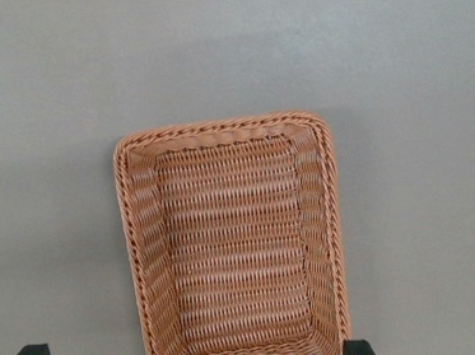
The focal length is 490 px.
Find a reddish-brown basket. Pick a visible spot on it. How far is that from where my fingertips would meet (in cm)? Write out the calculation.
Where the fingertips would meet: at (198, 350), depth ~ 16.4 cm
Reddish-brown basket: at (229, 201), depth ~ 61.2 cm
Ahead = object depth - fingertip depth = 61.2 - 16.4 = 44.8 cm
Right of the fingertips ~ 0.9 cm
Down from the fingertips ~ -2.2 cm
Distance = sqrt(ahead**2 + right**2 + down**2) = sqrt(44.8**2 + 0.9**2 + (-2.2)**2) = 44.9 cm
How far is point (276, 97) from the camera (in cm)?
59.1
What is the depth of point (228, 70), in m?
0.59
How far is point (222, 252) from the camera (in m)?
0.62
